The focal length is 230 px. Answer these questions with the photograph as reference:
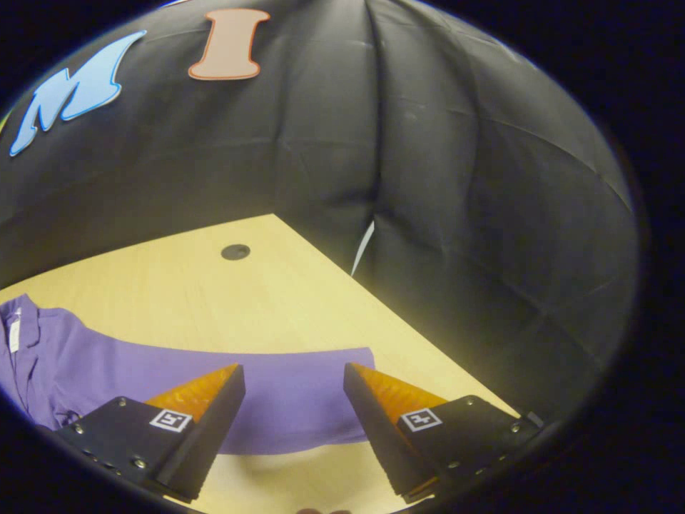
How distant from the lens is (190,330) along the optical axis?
0.178 meters

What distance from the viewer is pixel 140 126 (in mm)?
234

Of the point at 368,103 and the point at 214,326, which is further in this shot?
the point at 368,103

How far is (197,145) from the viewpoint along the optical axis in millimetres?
346

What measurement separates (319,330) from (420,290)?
1.259 ft

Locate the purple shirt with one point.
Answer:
(140,372)

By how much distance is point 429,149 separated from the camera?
1.370 ft

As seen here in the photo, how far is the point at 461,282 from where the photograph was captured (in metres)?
0.449

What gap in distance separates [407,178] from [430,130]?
14.3 centimetres

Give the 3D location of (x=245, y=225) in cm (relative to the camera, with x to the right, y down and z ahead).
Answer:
(-18.9, -7.1, 42.0)

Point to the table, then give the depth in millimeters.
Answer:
[212, 293], 231 millimeters

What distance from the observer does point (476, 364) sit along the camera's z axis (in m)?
0.416

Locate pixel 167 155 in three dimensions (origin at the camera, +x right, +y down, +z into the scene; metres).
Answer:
(-0.335, -0.239, 0.316)

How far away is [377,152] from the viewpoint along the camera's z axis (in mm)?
522

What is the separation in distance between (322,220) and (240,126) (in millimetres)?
332

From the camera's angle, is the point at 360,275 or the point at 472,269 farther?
the point at 360,275

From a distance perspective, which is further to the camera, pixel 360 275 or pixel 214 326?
pixel 360 275

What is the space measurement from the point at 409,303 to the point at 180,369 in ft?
1.684

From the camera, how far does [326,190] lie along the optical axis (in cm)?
54.2
